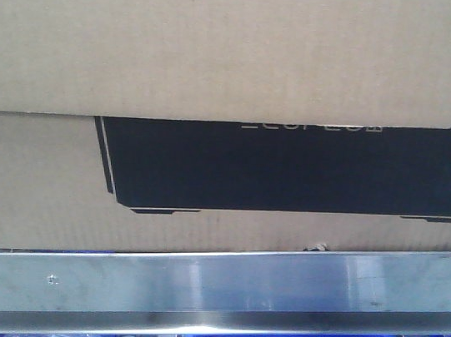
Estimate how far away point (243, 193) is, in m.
0.268
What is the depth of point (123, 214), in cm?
27.6
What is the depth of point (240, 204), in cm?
27.3
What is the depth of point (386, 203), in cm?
27.3
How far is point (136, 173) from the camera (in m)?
0.258
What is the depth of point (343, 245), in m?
0.292
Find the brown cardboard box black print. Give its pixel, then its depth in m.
(150, 121), 0.240 m
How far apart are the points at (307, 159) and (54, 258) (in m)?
0.196
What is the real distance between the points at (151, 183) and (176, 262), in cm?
7.0
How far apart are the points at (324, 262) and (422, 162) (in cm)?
10.0
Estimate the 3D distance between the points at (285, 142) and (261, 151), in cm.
1.6
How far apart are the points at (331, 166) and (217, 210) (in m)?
0.081
